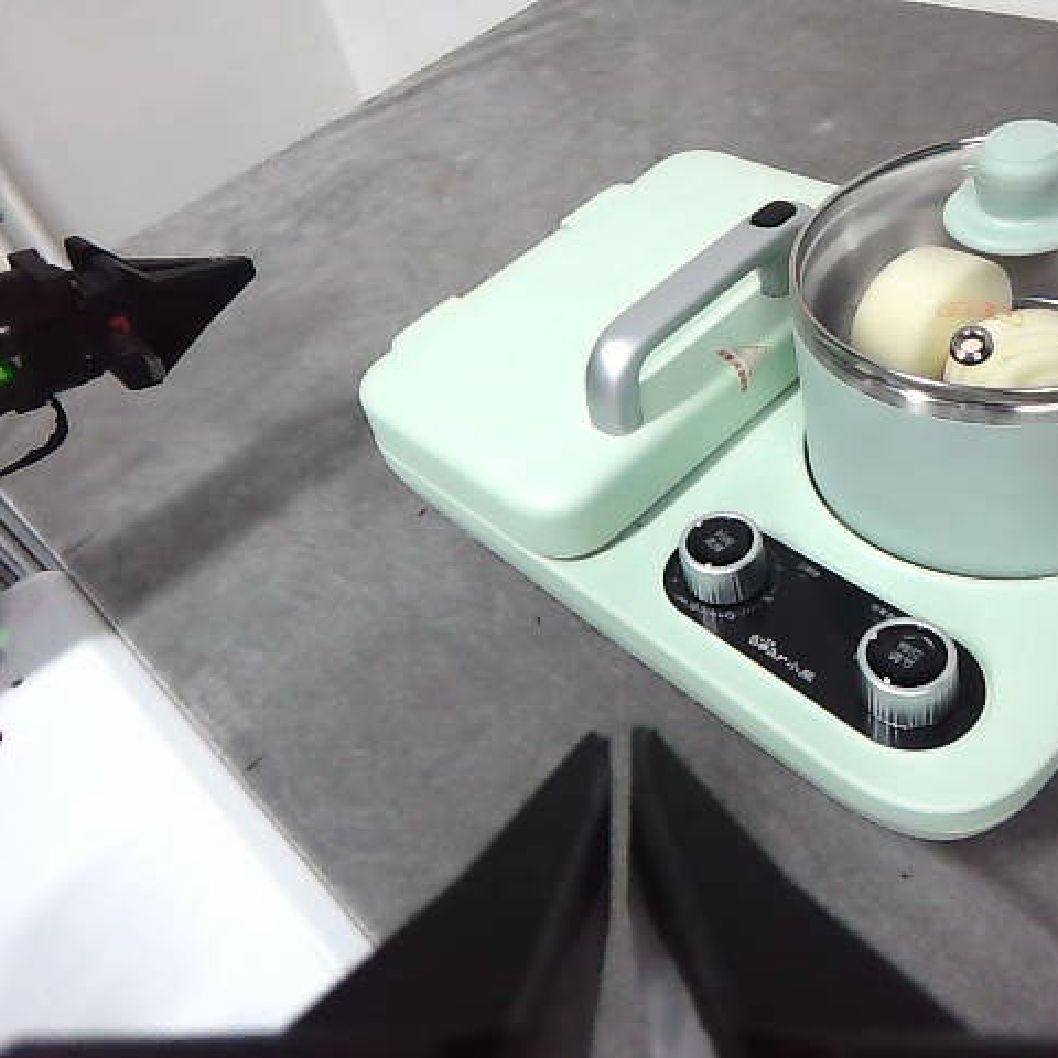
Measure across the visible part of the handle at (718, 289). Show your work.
Physical span ≈ 13.1 cm
Edges: (589, 406), (807, 210)
Span in the image = √((807 - 589)² + (406 - 210)²) = 293 px
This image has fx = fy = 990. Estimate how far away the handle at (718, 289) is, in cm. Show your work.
Depth = focal length · physical span / span in the image = 990 · 13.1 / 293 = 44.3 cm
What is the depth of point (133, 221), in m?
1.474
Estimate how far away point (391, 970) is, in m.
0.073
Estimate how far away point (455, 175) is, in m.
0.799
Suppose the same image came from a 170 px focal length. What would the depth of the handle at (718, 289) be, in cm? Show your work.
Depth = focal length · physical span / span in the image = 170 · 13.1 / 293 = 7.6 cm
